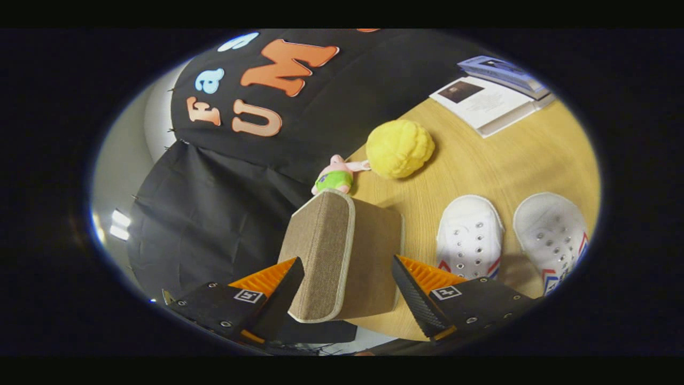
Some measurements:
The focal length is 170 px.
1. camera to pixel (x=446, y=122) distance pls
roughly 31.6 cm
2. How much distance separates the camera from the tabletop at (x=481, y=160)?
roughly 21.1 cm
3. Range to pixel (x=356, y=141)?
roughly 81.2 cm
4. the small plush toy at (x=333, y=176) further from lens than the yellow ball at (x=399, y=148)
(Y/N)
Y
